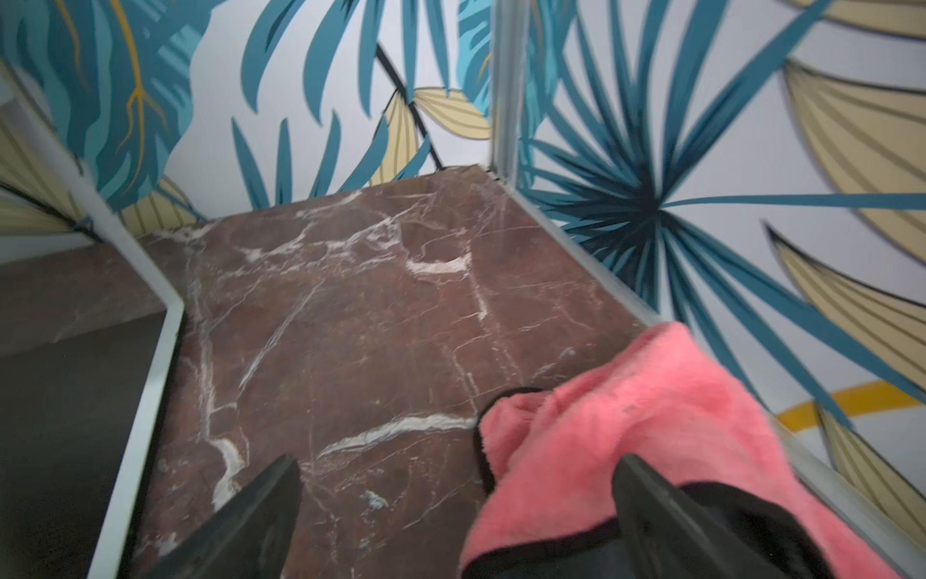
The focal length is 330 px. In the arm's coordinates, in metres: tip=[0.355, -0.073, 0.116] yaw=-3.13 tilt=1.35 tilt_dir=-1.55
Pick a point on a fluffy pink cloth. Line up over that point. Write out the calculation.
Fluffy pink cloth: pixel (660, 405)
Spot straight below the gripper: (464, 542)
Error right in the image ≈ 0.096 m
Error up in the image ≈ 0.046 m
Image right, in the arm's axes = (cos(yaw), sin(yaw)) = (cos(-3.13), sin(-3.13)) = (-1.000, -0.012)
Image up, in the arm's axes = (-sin(yaw), cos(yaw)) = (0.012, -1.000)
Move = error right · image right + error up · image up = 0.096 · (-1.000, -0.012) + 0.046 · (0.012, -1.000) = (-0.095, -0.047) m
Goal = tip + move = (0.355, -0.073) + (-0.095, -0.047) = (0.260, -0.120) m
Length of the move = √((-0.095)² + (-0.047)²) = 0.106 m
Lined up to begin with (within 0.02 m)? 0.106 ≥ 0.02, so no
